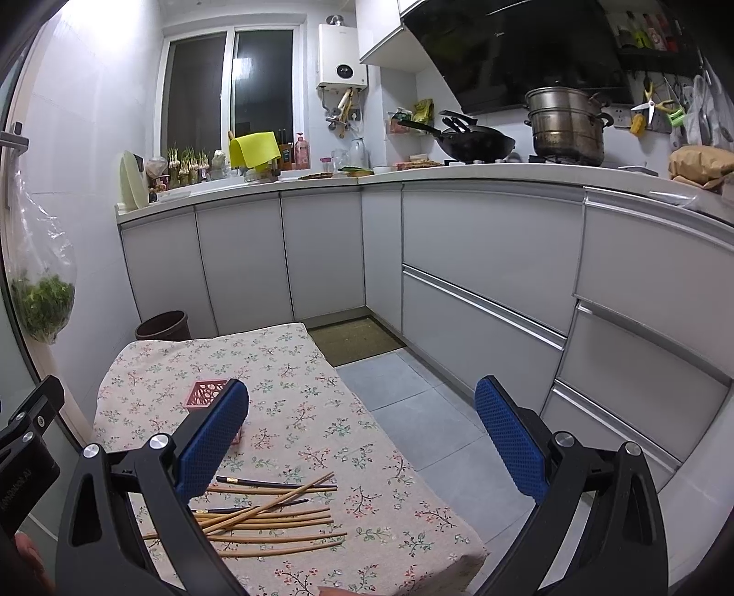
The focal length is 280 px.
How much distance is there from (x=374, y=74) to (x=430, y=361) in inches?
68.42

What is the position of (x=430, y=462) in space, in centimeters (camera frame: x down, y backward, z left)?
(45.7, -70.7, -19.5)

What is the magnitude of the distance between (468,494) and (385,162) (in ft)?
5.511

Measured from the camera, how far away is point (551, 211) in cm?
48.2

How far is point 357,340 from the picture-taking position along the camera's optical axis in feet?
4.548

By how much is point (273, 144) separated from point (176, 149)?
72.5 cm

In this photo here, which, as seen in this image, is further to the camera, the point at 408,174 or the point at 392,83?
the point at 392,83

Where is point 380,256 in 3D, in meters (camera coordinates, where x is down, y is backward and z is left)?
(-0.214, -1.284, -0.083)

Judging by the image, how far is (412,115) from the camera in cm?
141.7

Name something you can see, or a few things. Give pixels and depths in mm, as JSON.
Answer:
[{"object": "wok", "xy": [472, 140], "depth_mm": 855}, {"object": "holder", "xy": [203, 393], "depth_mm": 448}, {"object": "chopsticks", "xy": [270, 517], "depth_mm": 296}]

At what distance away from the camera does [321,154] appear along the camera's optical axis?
1.670 metres

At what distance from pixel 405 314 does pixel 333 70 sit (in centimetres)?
158.0

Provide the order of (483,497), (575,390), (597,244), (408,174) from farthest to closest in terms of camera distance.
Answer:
(408,174) > (483,497) > (575,390) > (597,244)

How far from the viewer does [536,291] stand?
22.50 inches

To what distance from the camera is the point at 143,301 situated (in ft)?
3.439

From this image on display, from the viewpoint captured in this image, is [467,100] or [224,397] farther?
[467,100]

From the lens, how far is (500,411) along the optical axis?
0.090 m

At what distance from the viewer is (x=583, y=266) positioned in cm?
41.3
